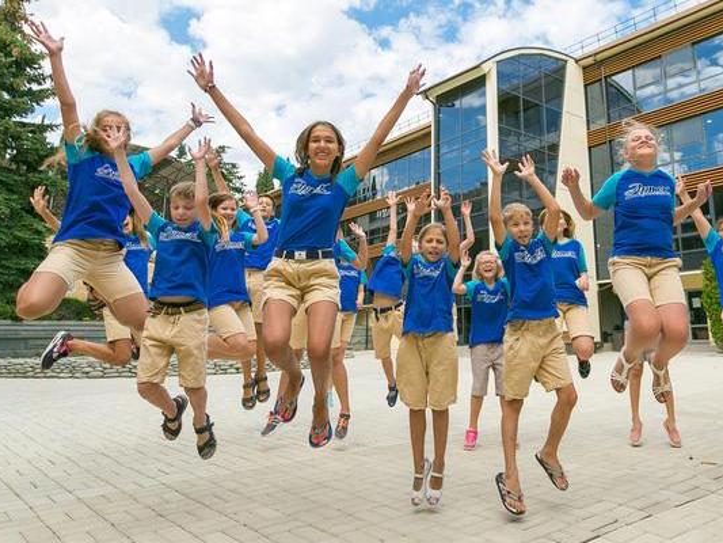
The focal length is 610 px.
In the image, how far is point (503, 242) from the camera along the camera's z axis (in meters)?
4.76

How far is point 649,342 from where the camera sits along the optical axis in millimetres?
4389

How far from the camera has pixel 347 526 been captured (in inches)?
149

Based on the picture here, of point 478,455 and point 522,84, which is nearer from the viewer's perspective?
point 478,455

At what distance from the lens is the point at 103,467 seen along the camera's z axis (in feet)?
19.6

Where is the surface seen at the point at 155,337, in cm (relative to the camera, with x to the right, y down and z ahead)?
(-167, 55, 547)

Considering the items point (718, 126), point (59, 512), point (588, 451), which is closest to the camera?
point (59, 512)

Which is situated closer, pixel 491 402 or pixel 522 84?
pixel 491 402

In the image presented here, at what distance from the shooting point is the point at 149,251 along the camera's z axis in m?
7.94

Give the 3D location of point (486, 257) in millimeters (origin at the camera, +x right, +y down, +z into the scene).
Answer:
(1276, -143, 6041)

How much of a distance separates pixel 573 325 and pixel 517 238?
2185 millimetres

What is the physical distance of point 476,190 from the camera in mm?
29142

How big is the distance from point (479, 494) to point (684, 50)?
26.9m

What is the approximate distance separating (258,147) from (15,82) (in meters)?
24.1

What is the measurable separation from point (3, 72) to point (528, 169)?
84.9 ft

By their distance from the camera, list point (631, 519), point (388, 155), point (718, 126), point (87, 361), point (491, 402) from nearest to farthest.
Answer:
point (631, 519) → point (491, 402) → point (87, 361) → point (718, 126) → point (388, 155)

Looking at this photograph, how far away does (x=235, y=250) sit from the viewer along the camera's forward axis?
734 centimetres

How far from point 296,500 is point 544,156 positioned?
2650 centimetres

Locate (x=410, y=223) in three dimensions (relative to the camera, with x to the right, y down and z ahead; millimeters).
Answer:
(434, -408, 5170)

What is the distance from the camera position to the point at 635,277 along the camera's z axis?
14.7ft

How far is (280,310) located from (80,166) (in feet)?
6.58

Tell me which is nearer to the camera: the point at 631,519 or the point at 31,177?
the point at 631,519

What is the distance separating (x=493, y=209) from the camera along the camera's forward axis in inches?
177
